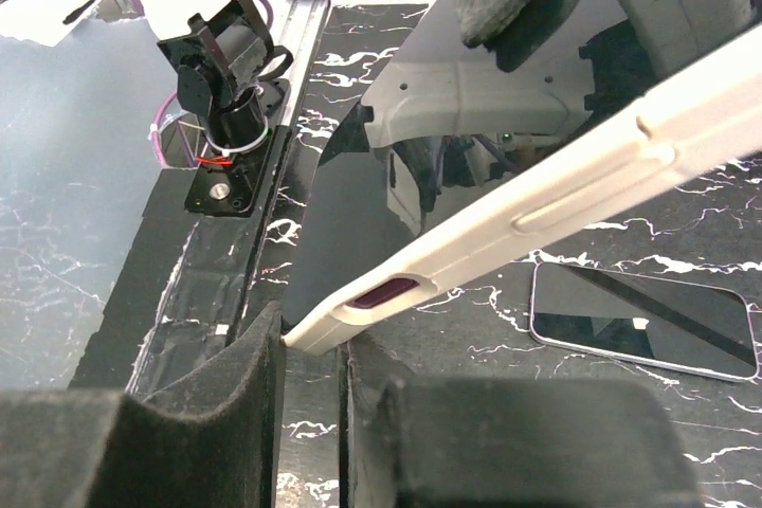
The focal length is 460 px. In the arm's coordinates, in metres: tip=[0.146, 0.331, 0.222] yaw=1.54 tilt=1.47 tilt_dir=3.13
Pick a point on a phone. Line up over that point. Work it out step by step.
Phone: pixel (645, 320)
Spot straight below the gripper: (353, 449)
Gap right in the picture ≈ 0.216 m
Gap up in the picture ≈ 0.079 m
Picture right, in the arm's axes = (cos(yaw), sin(yaw)) = (cos(1.54), sin(1.54)) = (0.031, 1.000)
Picture up, in the arm's axes = (-sin(yaw), cos(yaw)) = (-1.000, 0.031)
Move = gap right × picture right + gap up × picture up = 0.216 × (0.031, 1.000) + 0.079 × (-1.000, 0.031) = (-0.072, 0.218) m
Goal = tip + move = (0.146, 0.331) + (-0.072, 0.218) = (0.074, 0.549) m
Length of the move = √((-0.072)² + 0.218²) = 0.230 m
Lined up to begin with (within 0.02 m)? 0.230 ≥ 0.02, so no
